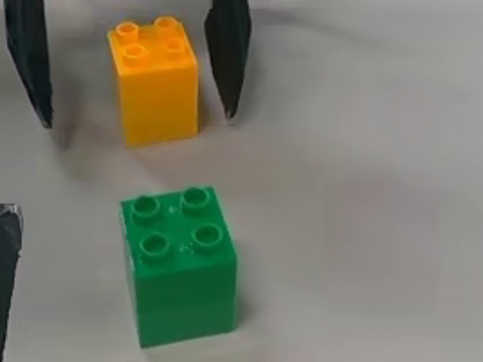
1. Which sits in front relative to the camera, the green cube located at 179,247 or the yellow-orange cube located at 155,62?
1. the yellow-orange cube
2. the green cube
2. the green cube
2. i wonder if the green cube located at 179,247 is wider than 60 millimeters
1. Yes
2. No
2. No
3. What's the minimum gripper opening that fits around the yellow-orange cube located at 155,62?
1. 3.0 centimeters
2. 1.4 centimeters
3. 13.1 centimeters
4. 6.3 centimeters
1. 3.0 centimeters
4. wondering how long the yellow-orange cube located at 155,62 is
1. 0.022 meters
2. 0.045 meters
2. 0.045 meters
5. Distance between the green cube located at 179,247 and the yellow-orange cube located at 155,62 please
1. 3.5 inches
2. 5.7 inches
1. 3.5 inches
